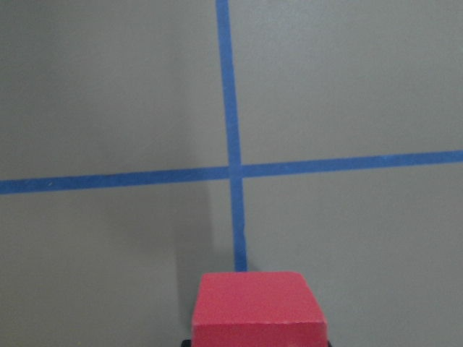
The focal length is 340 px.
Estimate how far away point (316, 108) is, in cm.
26.4
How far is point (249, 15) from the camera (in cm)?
26.5
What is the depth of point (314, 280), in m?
0.26
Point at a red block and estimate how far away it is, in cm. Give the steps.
Location: (265, 322)
Edge pixels: (194, 309), (320, 309)
Apparent size = 320 - 194 = 126 px
Physical size: about 5.9 cm
Distance = focal length * physical size / apparent size = 340 * 5.9 / 126 = 15.9 cm
